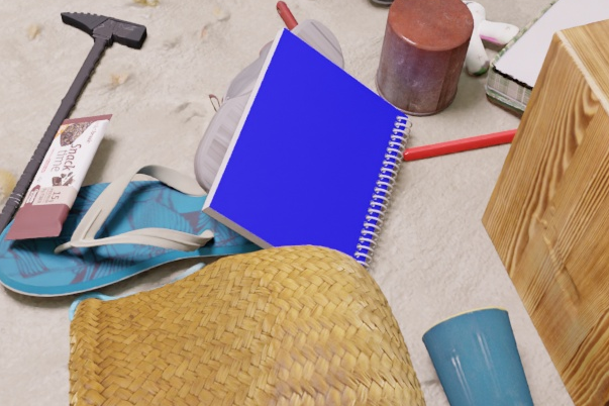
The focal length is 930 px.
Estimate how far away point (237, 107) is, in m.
0.868
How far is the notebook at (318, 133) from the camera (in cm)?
86.9
